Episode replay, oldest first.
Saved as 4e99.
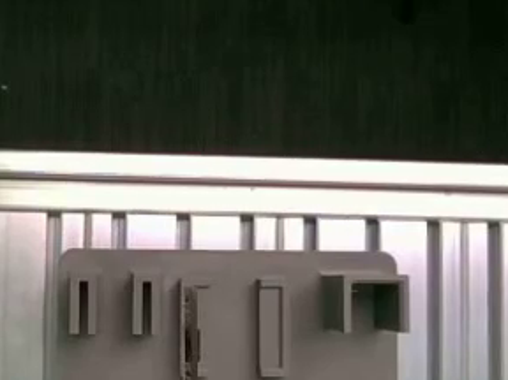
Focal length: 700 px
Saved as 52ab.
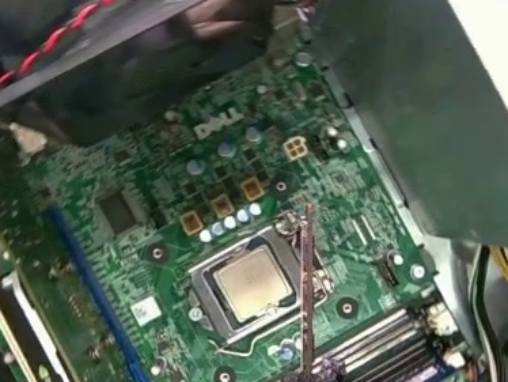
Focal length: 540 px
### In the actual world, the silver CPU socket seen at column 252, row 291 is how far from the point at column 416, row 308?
0.09 m.

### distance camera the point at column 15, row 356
0.27 m.

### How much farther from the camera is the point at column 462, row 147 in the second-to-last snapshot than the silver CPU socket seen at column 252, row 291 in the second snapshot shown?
1.06 m.

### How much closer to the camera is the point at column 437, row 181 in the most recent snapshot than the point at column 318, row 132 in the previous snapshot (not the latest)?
1.05 m.

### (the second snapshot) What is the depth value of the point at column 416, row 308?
0.29 m.

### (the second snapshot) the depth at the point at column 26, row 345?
0.22 m.

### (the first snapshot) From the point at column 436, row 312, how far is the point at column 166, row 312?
0.17 m.

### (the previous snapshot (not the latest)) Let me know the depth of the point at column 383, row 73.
1.34 m.

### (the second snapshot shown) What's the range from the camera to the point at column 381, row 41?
0.22 m.

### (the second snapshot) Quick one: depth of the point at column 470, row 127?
0.18 m.

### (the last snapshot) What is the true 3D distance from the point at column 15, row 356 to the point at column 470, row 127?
0.24 m.

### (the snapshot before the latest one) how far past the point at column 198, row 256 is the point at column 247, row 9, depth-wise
0.87 m.

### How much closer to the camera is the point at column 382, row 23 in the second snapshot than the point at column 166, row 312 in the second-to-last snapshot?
0.21 m.

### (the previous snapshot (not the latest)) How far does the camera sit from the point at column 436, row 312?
0.46 m.

